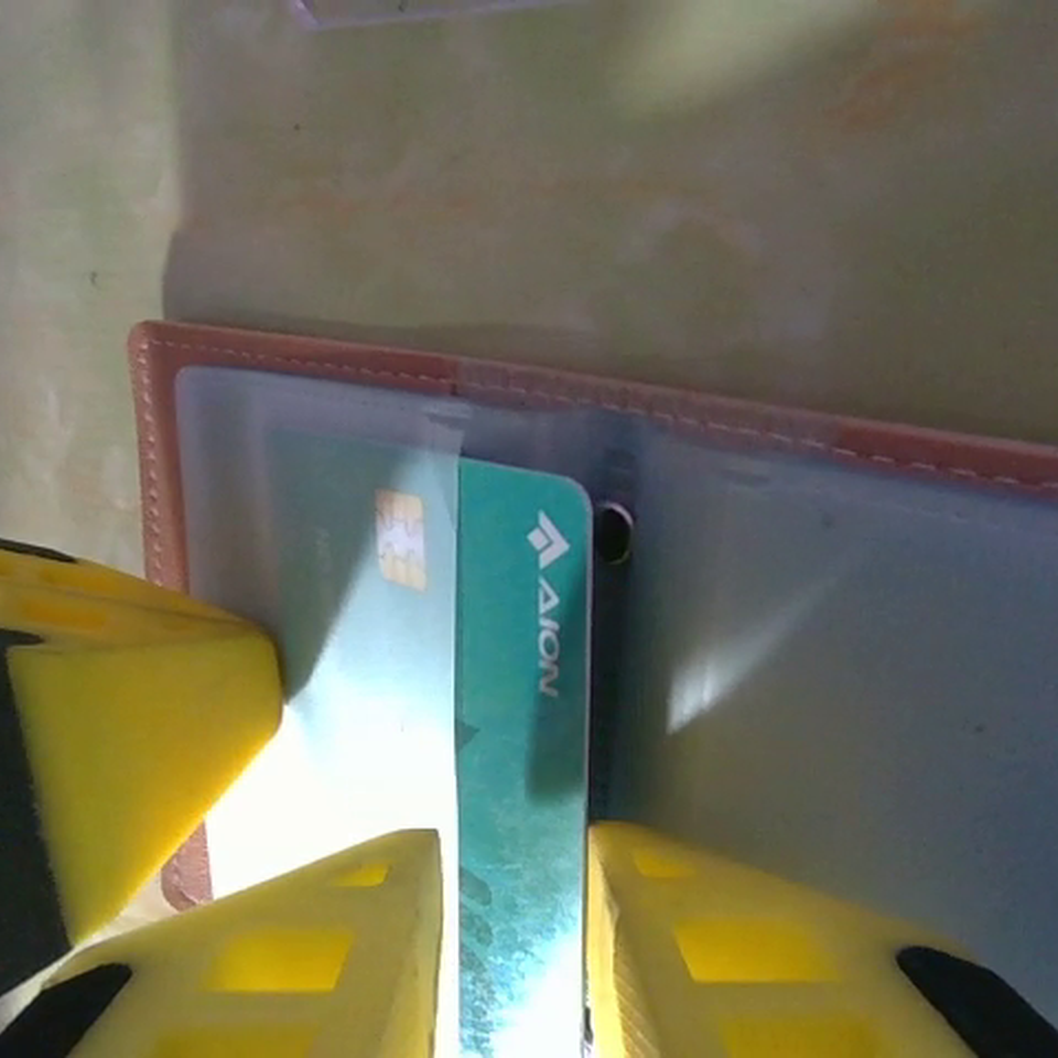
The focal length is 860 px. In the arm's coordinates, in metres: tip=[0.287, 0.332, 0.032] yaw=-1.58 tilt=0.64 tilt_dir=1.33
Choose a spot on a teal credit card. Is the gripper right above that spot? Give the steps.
Teal credit card: pixel (523, 728)
Spot straight below the gripper: (536, 843)
Gap right in the image ≈ -0.002 m
Gap up in the image ≈ 0.014 m
Image right, in the arm's axes = (cos(yaw), sin(yaw)) = (cos(-1.58), sin(-1.58)) = (-0.009, -1.000)
Image up, in the arm's axes = (-sin(yaw), cos(yaw)) = (1.000, -0.009)
Move = gap right · image right + gap up · image up = -0.002 · (-0.009, -1.000) + 0.014 · (1.000, -0.009) = (0.014, 0.002) m
Goal = tip + move = (0.287, 0.332) + (0.014, 0.002) = (0.301, 0.334) m
Distance to move = √(0.014² + 0.002²) = 0.014 m
Lined up (within 0.02 m)? 0.014 < 0.02, so yes
